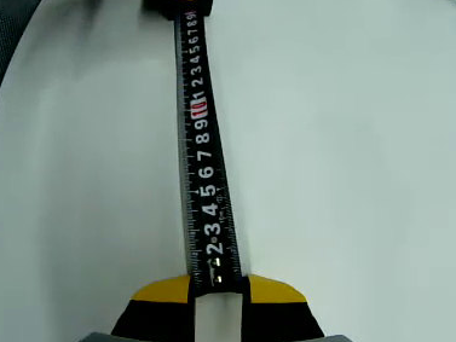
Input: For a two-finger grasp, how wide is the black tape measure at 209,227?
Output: 0.9 inches.
